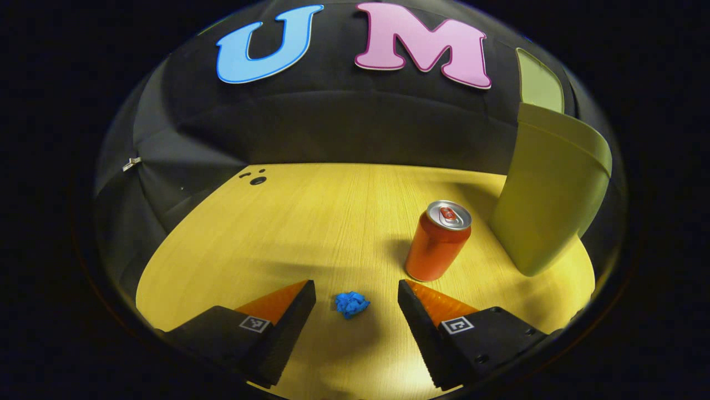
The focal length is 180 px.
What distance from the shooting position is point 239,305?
0.538 feet

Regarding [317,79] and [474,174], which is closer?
[317,79]

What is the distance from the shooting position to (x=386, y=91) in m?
0.354

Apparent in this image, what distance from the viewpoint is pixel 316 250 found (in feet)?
0.856

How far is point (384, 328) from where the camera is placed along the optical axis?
0.156 meters

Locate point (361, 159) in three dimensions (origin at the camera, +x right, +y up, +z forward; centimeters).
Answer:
(2.1, 16.3, 52.5)

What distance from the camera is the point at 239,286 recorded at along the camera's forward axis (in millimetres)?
190

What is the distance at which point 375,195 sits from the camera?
398 millimetres

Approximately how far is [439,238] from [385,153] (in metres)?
0.405

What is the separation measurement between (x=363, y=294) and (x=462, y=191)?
390mm

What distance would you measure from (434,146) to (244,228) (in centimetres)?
54.0

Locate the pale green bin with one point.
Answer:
[546,195]

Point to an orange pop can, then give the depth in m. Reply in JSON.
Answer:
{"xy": [437, 240], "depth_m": 0.163}

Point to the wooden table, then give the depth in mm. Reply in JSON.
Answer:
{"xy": [310, 223], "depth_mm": 317}

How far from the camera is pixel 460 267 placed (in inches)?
8.74

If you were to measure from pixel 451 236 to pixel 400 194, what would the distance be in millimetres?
252

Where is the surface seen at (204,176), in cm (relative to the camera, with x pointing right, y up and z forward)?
(-56.8, 12.8, 48.9)

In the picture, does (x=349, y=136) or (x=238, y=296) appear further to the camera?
(x=349, y=136)

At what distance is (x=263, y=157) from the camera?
0.534m

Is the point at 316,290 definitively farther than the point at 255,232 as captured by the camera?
No

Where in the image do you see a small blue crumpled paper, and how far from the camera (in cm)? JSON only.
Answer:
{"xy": [350, 304], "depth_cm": 16.9}
